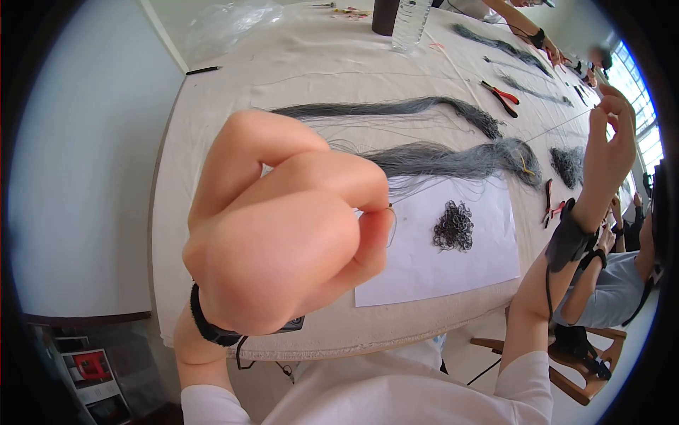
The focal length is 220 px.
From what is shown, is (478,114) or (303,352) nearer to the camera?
(303,352)

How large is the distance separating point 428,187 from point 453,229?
7.4 centimetres

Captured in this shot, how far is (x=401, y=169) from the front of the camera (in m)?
0.308

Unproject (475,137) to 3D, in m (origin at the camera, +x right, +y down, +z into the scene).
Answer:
(0.262, -0.146, 0.336)

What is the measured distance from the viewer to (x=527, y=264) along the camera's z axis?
277 mm

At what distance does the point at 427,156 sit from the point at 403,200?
0.088 m

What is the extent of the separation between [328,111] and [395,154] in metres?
0.136

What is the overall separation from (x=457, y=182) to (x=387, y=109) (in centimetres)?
17.3

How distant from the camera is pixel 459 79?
375 millimetres

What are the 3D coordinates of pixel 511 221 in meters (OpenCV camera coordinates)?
(0.310, 0.015, 0.296)

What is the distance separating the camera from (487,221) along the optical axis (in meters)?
0.296

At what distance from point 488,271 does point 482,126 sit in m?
0.277

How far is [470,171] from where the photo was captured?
0.315 metres

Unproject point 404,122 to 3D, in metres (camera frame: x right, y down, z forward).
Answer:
(0.113, -0.157, 0.337)

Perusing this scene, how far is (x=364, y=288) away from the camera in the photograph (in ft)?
0.897

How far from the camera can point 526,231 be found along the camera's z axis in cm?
29.2

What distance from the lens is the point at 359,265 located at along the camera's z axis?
0.092 metres

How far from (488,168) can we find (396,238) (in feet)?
0.740

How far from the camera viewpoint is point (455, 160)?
0.316m

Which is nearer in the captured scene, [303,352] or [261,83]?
[303,352]
